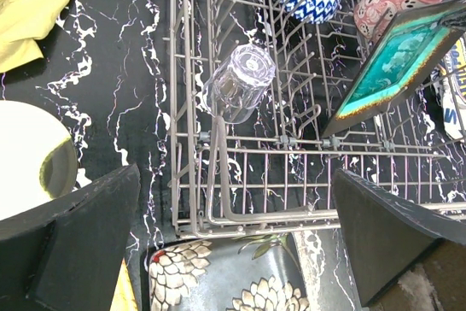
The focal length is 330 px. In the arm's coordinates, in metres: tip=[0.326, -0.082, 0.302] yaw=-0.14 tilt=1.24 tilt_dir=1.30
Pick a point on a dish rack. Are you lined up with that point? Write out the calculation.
Dish rack: at (271, 164)
Going straight down, the gripper lands at: (154, 224)
Error right in the image ≈ 0.159 m
Error up in the image ≈ 0.091 m
Image right, in the arm's axes = (cos(yaw), sin(yaw)) = (cos(-0.14), sin(-0.14)) = (0.990, -0.140)
Image up, in the arm's axes = (-sin(yaw), cos(yaw)) = (0.140, 0.990)
Move = error right × image right + error up × image up = 0.159 × (0.990, -0.140) + 0.091 × (0.140, 0.990) = (0.170, 0.068) m
Target = tip + move = (0.326, -0.082) + (0.170, 0.068) = (0.496, -0.014) m
Distance to move = √(0.170² + 0.068²) = 0.183 m
Lined up (within 0.02 m)? 0.183 ≥ 0.02, so no
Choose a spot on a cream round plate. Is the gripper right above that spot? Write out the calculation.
Cream round plate: at (21, 153)
Going straight down, the gripper lands at: (154, 224)
Error right in the image ≈ -0.153 m
Error up in the image ≈ 0.070 m
Image right, in the arm's axes = (cos(yaw), sin(yaw)) = (cos(-0.14), sin(-0.14)) = (0.990, -0.140)
Image up, in the arm's axes = (-sin(yaw), cos(yaw)) = (0.140, 0.990)
Move = error right × image right + error up × image up = -0.153 × (0.990, -0.140) + 0.070 × (0.140, 0.990) = (-0.142, 0.091) m
Target = tip + move = (0.326, -0.082) + (-0.142, 0.091) = (0.184, 0.009) m
Distance to move = √((-0.142)² + 0.091²) = 0.169 m
Lined up (within 0.02 m)? 0.169 ≥ 0.02, so no
